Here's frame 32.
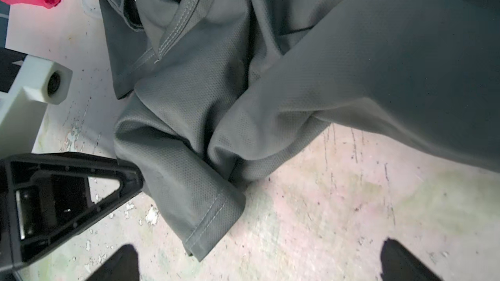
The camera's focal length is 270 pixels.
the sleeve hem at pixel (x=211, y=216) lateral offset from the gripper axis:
Left by 27 mm.
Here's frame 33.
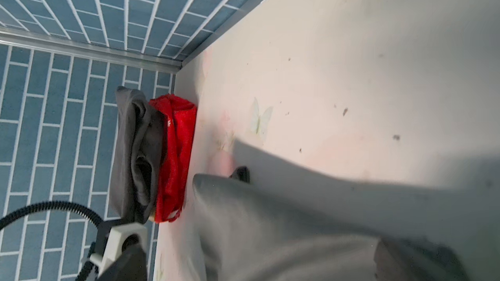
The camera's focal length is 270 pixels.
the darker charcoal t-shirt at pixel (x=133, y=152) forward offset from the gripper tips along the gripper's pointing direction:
285 mm.
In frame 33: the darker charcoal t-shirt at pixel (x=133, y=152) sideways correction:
Left by 190 mm.
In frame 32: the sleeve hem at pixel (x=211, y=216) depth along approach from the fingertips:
60 mm.
